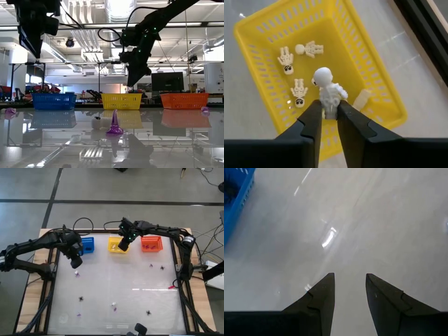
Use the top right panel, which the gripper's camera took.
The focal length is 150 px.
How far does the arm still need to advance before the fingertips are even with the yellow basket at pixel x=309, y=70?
8.9 cm.
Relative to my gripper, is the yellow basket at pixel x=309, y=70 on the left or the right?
Left.
